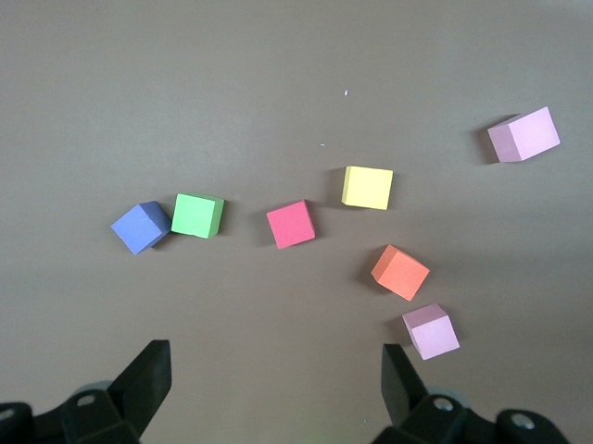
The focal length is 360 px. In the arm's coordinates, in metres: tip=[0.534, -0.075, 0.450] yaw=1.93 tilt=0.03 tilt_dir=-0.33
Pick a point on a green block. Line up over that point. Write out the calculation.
Green block: pixel (198, 212)
Where the gripper would land: (297, 238)
Offset right in the picture ~ -0.152 m
Offset up in the picture ~ 0.043 m
Picture right, in the arm's axes = (cos(yaw), sin(yaw)) = (cos(1.93), sin(1.93)) = (-0.352, 0.936)
Picture up, in the arm's axes = (-sin(yaw), cos(yaw)) = (-0.936, -0.352)
Move = offset right * picture right + offset up * picture up = -0.152 * (-0.352, 0.936) + 0.043 * (-0.936, -0.352) = (0.013, -0.157) m
Goal = tip + move = (0.534, -0.075) + (0.013, -0.157) = (0.547, -0.232) m
Length of the move = sqrt(0.013**2 + (-0.157)**2) = 0.158 m
Lined up already (within 0.02 m)? 0.158 >= 0.02, so no
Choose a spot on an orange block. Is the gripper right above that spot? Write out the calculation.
Orange block: pixel (398, 272)
Where the gripper would land: (297, 238)
Offset right in the picture ~ 0.158 m
Offset up in the picture ~ -0.056 m
Picture right, in the arm's axes = (cos(yaw), sin(yaw)) = (cos(1.93), sin(1.93)) = (-0.352, 0.936)
Picture up, in the arm's axes = (-sin(yaw), cos(yaw)) = (-0.936, -0.352)
Move = offset right * picture right + offset up * picture up = 0.158 * (-0.352, 0.936) + (-0.056) * (-0.936, -0.352) = (-0.003, 0.168) m
Goal = tip + move = (0.534, -0.075) + (-0.003, 0.168) = (0.531, 0.093) m
Length of the move = sqrt((-0.003)**2 + 0.168**2) = 0.168 m
Lined up (within 0.02 m)? 0.168 >= 0.02, so no
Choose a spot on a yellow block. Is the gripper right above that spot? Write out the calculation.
Yellow block: pixel (367, 185)
Where the gripper would land: (297, 238)
Offset right in the picture ~ 0.107 m
Offset up in the picture ~ 0.080 m
Picture right, in the arm's axes = (cos(yaw), sin(yaw)) = (cos(1.93), sin(1.93)) = (-0.352, 0.936)
Picture up, in the arm's axes = (-sin(yaw), cos(yaw)) = (-0.936, -0.352)
Move = offset right * picture right + offset up * picture up = 0.107 * (-0.352, 0.936) + 0.080 * (-0.936, -0.352) = (-0.113, 0.072) m
Goal = tip + move = (0.534, -0.075) + (-0.113, 0.072) = (0.421, -0.003) m
Length of the move = sqrt((-0.113)**2 + 0.072**2) = 0.134 m
Lined up (within 0.02 m)? 0.134 >= 0.02, so no
